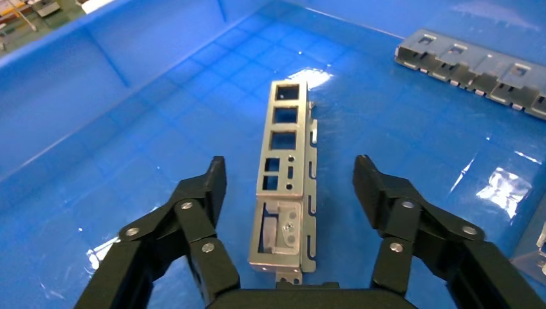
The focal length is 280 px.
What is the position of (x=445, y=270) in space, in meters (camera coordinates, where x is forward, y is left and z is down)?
(0.106, -0.065, 0.043)

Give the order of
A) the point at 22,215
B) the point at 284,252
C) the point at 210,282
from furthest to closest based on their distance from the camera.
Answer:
the point at 22,215 → the point at 284,252 → the point at 210,282

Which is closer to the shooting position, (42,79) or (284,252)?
(284,252)

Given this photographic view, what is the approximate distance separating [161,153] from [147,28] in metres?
0.113

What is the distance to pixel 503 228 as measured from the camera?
0.490 ft

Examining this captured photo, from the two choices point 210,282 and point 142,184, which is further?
point 142,184

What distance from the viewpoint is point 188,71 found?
260 mm

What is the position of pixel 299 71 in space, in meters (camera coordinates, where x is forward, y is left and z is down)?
(0.240, -0.022, -0.074)

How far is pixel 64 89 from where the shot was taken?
21.6 cm

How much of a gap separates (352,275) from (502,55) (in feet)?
0.619

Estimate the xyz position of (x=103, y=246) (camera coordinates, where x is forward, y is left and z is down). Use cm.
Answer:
(17.6, 10.7, 5.6)

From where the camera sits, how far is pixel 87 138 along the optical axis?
0.229m

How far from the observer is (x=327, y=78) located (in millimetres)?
230

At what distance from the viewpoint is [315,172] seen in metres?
0.176

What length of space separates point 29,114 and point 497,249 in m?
0.289

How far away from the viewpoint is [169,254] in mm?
112

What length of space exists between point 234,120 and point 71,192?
0.425 feet

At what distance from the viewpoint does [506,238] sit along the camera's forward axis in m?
0.146

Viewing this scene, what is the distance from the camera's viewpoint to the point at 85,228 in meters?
0.184

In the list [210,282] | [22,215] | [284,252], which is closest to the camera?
[210,282]

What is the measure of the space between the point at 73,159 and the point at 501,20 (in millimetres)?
331

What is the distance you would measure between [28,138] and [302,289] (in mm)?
248
